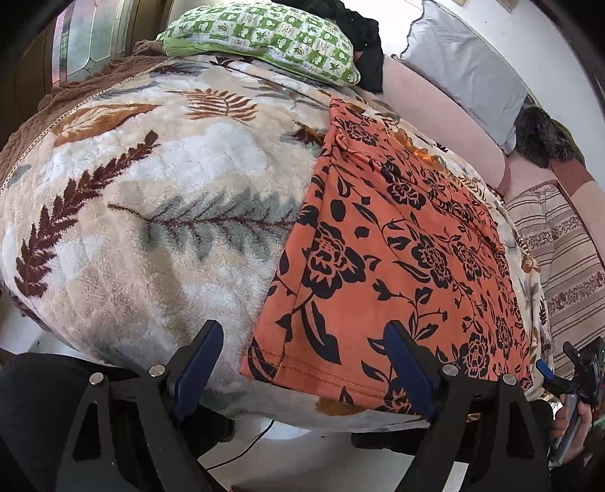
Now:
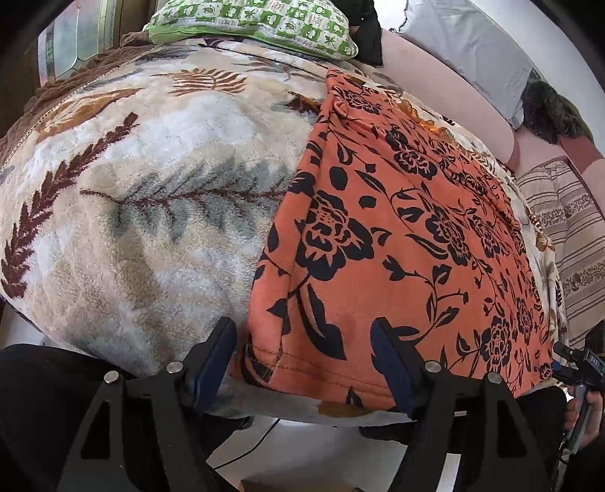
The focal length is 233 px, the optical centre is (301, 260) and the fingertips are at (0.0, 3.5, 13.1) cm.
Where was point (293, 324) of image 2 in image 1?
[296, 334]
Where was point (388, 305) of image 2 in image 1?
[376, 321]
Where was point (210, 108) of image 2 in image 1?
[227, 137]
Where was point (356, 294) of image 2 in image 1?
[350, 310]
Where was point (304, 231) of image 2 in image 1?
[310, 258]
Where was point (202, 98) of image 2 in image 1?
[218, 125]
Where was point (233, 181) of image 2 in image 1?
[250, 210]
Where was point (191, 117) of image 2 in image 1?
[210, 144]
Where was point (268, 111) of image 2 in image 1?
[277, 141]
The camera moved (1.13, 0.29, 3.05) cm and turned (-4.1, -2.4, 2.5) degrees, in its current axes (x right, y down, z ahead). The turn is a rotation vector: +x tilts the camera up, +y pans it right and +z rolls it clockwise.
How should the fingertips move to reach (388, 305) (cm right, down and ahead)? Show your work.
Match in image 1: (376, 321)
Lens distortion: small
Without the rotation = (376, 321) rotated by (4.1, 2.4, -2.5) degrees = (388, 301)
Shift in y = 301 - 305 = -4 px, too small to triangulate
Estimated depth ≈ 14.6 cm
Right of the camera ≈ 5.8 cm
Down from the camera ≈ 3.0 cm
Offset = (right, down, depth) - fingertips = (5.8, 3.0, 14.6) - (0.0, 3.5, 13.1) = (5.8, -0.5, 1.5) cm
Is that point where the fingertips would close? no
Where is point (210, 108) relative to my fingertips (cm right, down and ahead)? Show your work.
Match in image 1: (227, 137)
Lens distortion: too large to triangulate
Estimated depth ≈ 16.9 cm
Right of the camera ≈ -8.5 cm
Down from the camera ≈ -14.1 cm
Offset = (right, down, depth) - fingertips = (-8.5, -14.1, 16.9) - (0.0, 3.5, 13.1) = (-8.5, -17.6, 3.8) cm
Is that point where the fingertips would close? no
